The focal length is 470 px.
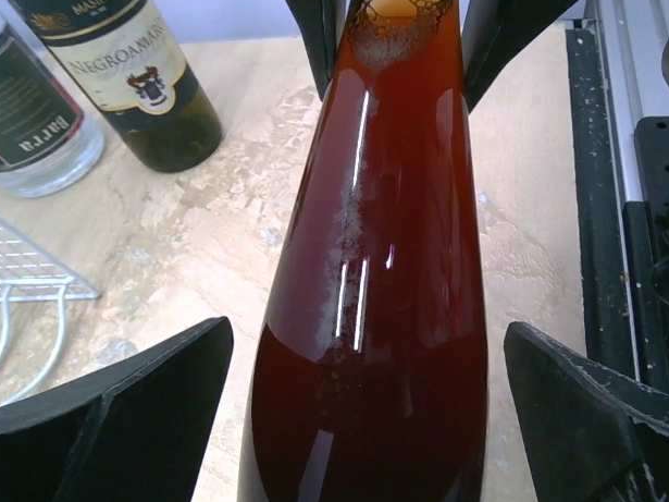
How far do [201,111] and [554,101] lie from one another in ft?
0.901

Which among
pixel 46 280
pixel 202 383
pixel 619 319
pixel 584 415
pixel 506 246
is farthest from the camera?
pixel 46 280

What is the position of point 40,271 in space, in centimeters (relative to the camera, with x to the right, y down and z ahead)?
(-19.0, 1.4, 32.8)

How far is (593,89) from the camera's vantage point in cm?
34.4

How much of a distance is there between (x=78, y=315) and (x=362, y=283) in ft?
0.975

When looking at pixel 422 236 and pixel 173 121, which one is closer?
pixel 422 236

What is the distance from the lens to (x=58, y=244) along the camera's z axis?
385 millimetres

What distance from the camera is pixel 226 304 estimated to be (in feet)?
1.023

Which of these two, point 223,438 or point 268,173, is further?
point 268,173

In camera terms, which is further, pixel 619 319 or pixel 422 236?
pixel 619 319

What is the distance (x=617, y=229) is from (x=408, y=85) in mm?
230

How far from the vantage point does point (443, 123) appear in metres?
0.110

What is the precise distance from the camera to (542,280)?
0.264 m

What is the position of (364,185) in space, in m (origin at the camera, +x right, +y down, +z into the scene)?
(0.007, -0.015, 0.106)

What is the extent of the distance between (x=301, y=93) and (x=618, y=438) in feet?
1.316

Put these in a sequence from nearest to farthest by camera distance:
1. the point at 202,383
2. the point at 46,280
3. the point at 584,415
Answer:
the point at 584,415, the point at 202,383, the point at 46,280

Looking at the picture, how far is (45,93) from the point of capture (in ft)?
1.249

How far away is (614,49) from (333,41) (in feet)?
1.134

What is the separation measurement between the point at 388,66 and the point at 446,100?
16 millimetres

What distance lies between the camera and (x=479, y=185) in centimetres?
31.6

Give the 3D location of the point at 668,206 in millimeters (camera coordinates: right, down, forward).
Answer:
(197, -26, 254)

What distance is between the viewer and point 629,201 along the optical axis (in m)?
0.275

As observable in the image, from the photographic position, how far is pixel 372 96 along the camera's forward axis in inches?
4.35
